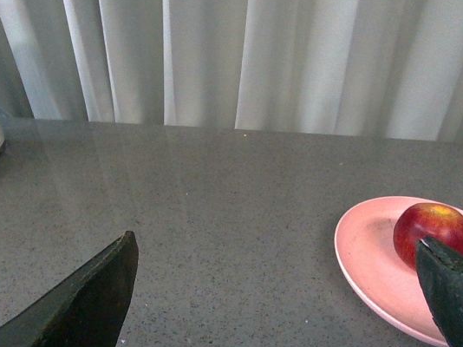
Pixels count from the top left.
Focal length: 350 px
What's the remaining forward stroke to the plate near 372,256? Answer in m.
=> 0.233 metres.
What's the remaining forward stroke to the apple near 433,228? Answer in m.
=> 0.209 metres.
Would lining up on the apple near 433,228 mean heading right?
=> Yes.
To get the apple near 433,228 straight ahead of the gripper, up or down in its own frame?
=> Down.
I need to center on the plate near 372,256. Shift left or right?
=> Right.
